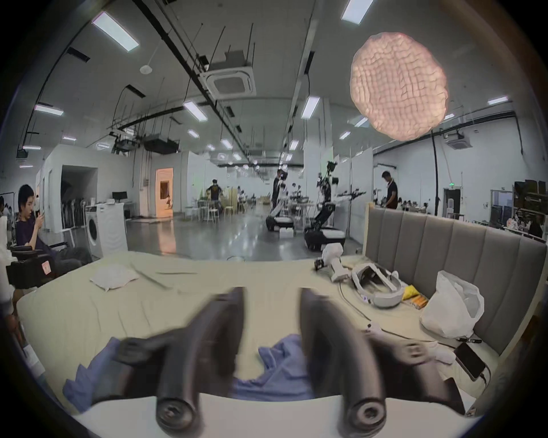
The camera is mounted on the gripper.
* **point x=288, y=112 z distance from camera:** 6.0 m
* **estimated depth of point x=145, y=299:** 0.5 m
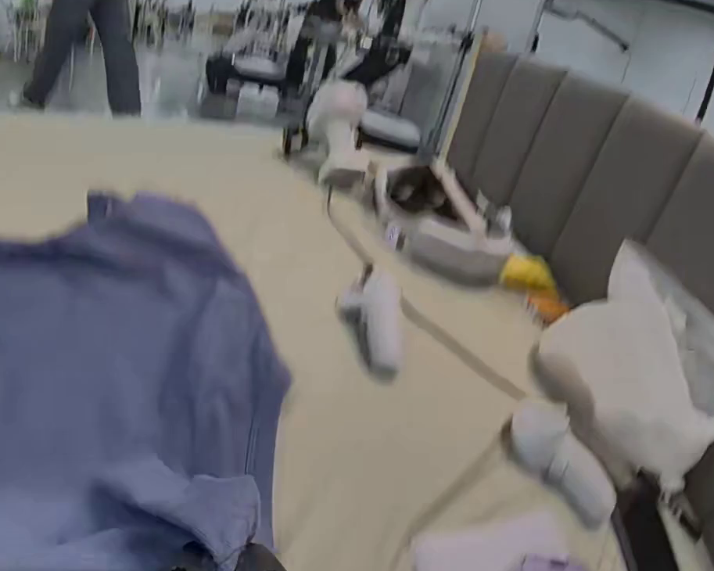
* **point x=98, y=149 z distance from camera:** 0.7 m
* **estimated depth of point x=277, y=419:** 0.3 m
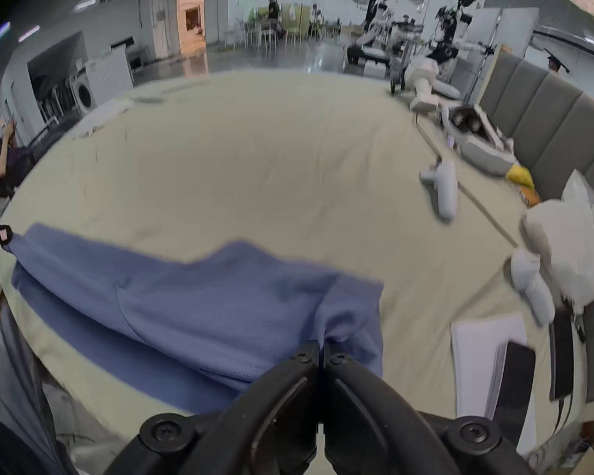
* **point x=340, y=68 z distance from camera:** 2.6 m
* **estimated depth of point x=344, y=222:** 0.3 m
